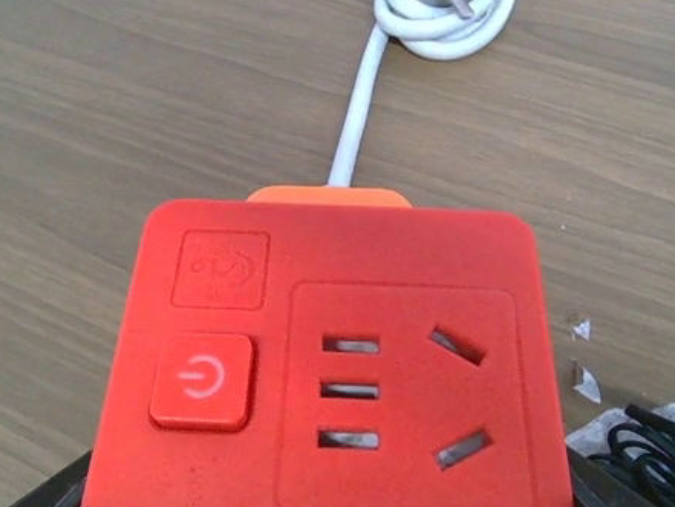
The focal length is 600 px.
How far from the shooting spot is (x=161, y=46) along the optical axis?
25.8 centimetres

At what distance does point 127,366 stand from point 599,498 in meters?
0.061

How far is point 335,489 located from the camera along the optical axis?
6.9 cm

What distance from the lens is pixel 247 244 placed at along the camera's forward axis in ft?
0.282

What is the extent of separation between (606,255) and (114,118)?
187 mm

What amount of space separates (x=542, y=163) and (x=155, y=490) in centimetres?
18.2

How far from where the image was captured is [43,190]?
21.7 cm

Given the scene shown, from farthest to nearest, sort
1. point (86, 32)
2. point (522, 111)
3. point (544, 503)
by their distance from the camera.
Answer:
point (86, 32), point (522, 111), point (544, 503)

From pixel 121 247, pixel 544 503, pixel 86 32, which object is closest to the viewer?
pixel 544 503

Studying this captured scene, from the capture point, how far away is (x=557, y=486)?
0.230 ft

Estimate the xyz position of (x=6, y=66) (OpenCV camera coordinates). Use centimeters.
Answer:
(-14.3, -8.1, 25.7)

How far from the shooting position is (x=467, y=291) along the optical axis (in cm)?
8.2

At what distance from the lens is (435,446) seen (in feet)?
0.235

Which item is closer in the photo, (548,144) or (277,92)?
(548,144)

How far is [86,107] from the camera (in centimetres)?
24.0

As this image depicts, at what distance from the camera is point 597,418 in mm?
163

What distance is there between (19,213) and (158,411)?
17.1 centimetres

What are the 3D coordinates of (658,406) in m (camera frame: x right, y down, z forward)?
(0.089, 0.042, 0.164)

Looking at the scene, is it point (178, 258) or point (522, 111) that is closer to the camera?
point (178, 258)

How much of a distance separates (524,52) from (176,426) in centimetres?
22.1

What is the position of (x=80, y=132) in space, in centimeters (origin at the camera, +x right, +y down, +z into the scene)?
(-10.0, -4.7, 23.3)

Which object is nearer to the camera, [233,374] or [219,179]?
[233,374]

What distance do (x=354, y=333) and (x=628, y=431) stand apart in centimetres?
11.4
